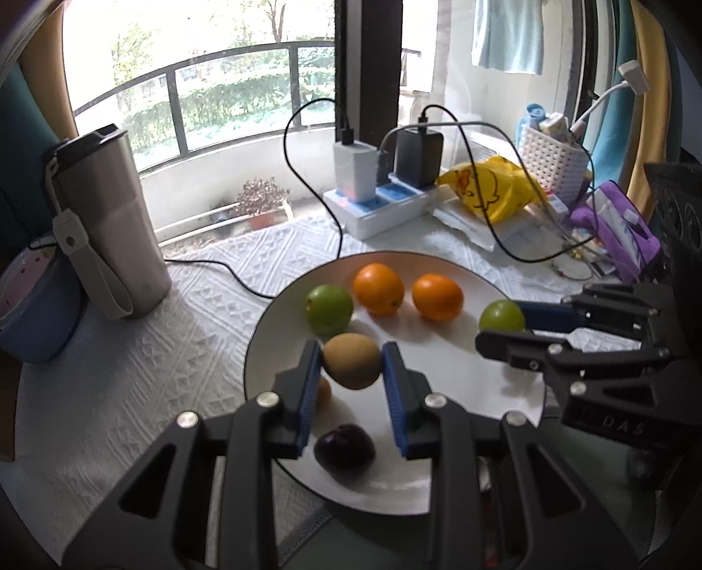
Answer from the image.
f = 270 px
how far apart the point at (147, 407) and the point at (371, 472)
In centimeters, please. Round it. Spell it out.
sixteen centimetres
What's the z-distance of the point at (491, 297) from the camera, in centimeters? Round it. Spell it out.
eighteen centimetres
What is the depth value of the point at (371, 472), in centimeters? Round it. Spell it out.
eleven centimetres
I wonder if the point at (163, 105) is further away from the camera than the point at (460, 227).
yes
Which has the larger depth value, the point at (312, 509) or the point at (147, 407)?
the point at (147, 407)
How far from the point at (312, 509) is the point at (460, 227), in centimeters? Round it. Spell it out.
twenty-seven centimetres
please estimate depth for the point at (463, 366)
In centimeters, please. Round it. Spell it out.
sixteen centimetres
